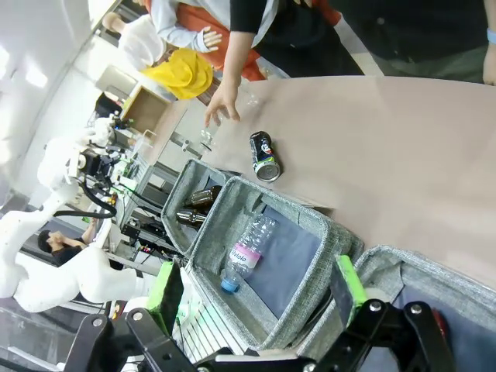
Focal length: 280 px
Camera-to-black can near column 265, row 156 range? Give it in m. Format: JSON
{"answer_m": 0.634}
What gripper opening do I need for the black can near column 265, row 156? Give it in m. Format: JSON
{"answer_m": 0.052}
